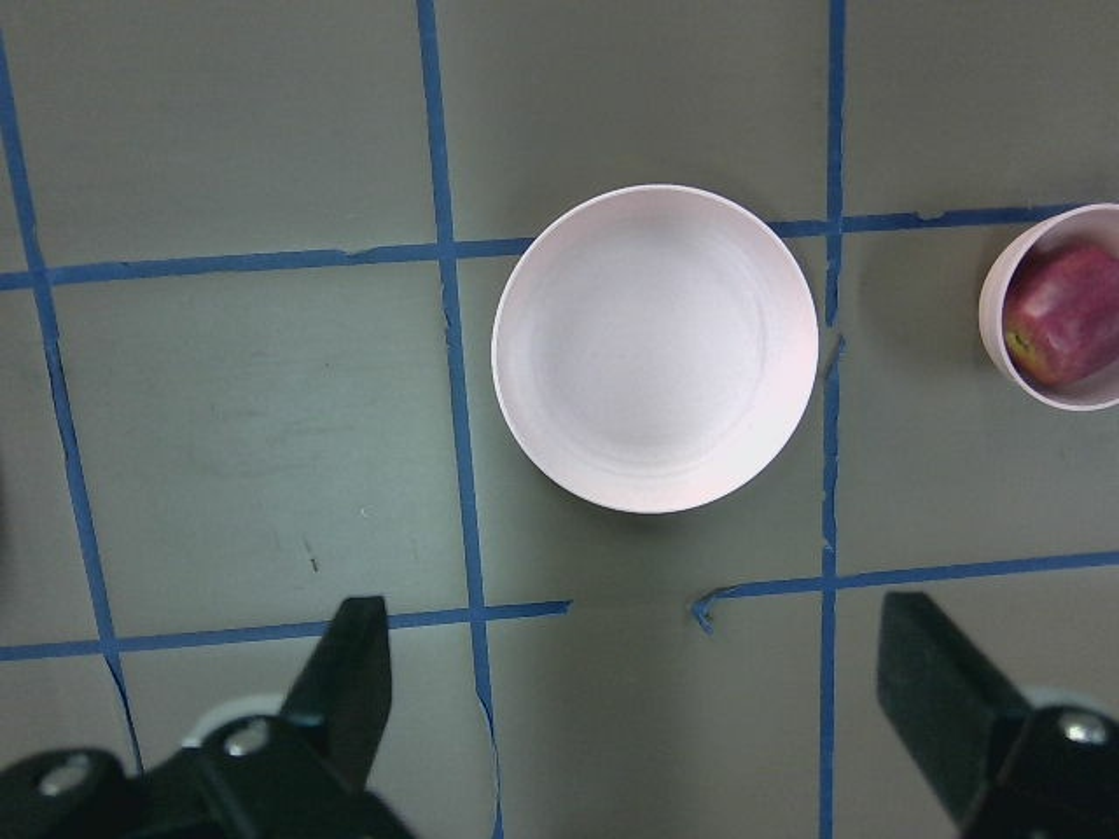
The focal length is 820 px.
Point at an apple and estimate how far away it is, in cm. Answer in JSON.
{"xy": [1062, 296], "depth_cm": 46.7}
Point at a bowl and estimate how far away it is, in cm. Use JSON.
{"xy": [658, 339], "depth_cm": 51.0}
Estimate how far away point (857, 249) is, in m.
0.51
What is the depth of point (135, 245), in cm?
47.8
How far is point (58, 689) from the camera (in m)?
0.53
